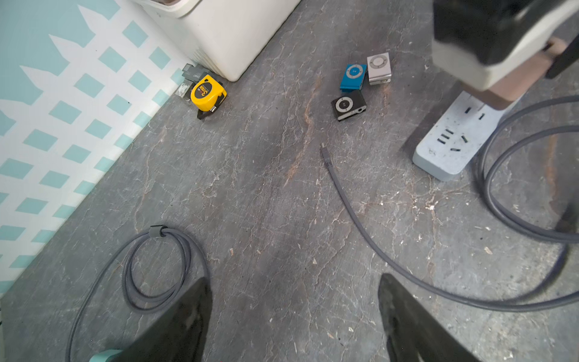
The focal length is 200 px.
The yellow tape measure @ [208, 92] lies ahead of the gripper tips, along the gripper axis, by 311 mm.
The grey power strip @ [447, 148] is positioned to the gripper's right.
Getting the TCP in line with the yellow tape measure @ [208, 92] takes 146 mm left and 50 mm up.
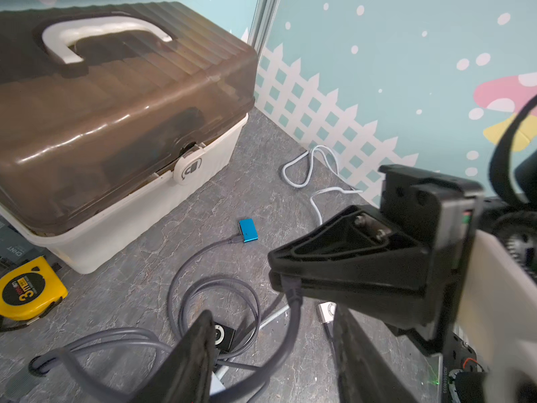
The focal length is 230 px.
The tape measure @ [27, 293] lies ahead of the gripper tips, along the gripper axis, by 123 mm.
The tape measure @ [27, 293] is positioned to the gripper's left.
